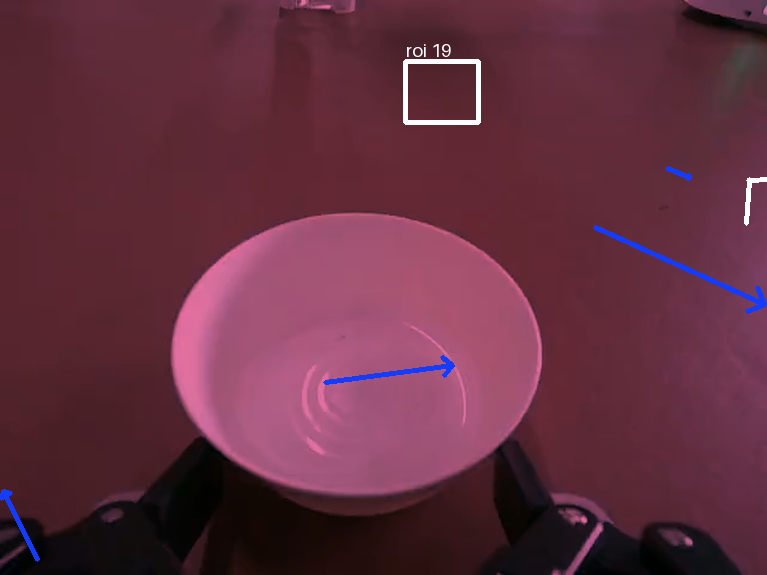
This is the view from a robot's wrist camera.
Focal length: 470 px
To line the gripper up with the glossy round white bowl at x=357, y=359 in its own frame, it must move 1.9cm up.
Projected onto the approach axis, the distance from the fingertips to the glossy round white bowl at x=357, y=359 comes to 3.8cm.
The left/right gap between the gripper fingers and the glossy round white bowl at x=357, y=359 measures 0.4cm to the left.
